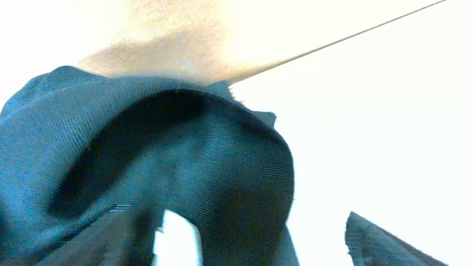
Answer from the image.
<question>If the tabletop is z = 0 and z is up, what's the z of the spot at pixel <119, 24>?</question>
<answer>about 16.1 cm</answer>
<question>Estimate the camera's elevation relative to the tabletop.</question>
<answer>about 27.7 cm</answer>
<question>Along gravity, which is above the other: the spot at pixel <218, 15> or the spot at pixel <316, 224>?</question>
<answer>the spot at pixel <218, 15></answer>
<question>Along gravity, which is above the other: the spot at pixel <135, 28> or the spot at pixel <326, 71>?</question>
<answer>the spot at pixel <135, 28></answer>
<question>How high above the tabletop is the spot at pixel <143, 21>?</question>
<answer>about 15.5 cm</answer>
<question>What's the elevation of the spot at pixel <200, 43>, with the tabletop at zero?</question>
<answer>about 10.2 cm</answer>
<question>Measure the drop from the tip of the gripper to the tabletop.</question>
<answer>about 18.3 cm</answer>
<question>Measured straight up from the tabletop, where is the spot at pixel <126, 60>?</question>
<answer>about 12.5 cm</answer>
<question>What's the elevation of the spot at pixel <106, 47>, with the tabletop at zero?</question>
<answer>about 14.8 cm</answer>
